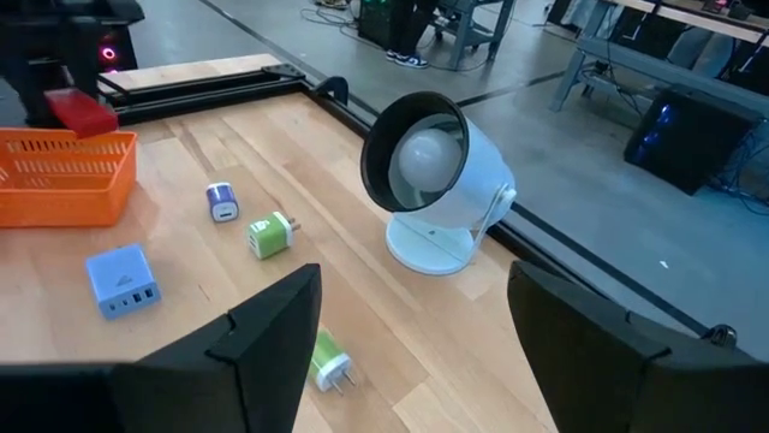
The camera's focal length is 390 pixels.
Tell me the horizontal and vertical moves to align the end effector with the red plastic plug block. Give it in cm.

left 27.8 / up 1.3

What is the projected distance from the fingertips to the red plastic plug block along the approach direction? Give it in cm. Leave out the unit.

26.1

